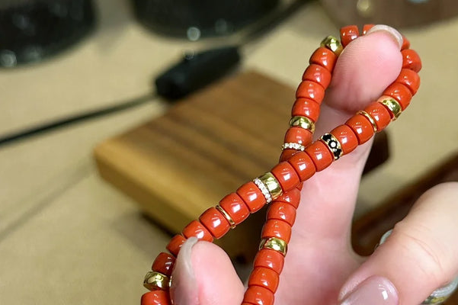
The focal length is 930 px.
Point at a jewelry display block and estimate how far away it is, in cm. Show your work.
Pixel: (206, 154)
Edge pixels: (108, 181), (385, 133)
Span in pixels = √((385 - 108)² + (181 - 133)²) = 281 px
Physical span ≈ 10.2 cm
Distance from the camera = focal length · physical span / span in pixels = 930 · 10.2 / 281 = 33.8 cm
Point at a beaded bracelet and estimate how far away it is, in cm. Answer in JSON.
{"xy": [278, 199], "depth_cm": 21.7}
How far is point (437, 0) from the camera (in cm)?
45.5
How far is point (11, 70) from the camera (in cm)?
45.7
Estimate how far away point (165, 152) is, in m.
0.341
